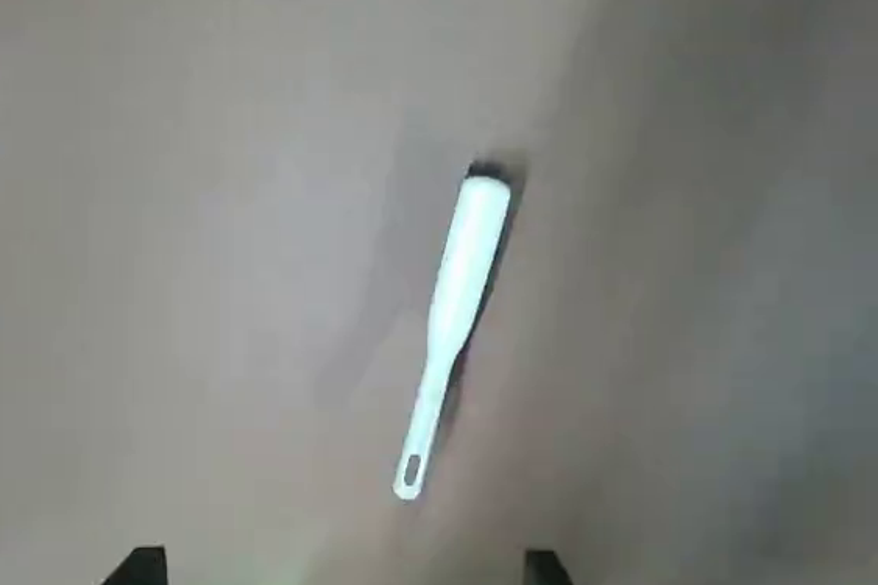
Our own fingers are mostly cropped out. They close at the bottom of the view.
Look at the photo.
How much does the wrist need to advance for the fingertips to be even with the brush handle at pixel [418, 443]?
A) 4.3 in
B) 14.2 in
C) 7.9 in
B
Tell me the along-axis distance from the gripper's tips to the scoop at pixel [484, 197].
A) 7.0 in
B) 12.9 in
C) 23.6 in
B
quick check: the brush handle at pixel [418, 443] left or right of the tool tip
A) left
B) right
B
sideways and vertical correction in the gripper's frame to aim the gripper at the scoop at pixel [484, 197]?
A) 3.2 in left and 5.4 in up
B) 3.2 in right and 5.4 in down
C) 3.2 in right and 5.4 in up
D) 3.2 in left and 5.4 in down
C
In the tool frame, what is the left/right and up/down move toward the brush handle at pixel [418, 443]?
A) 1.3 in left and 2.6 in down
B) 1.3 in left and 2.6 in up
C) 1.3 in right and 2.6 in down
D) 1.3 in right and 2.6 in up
C
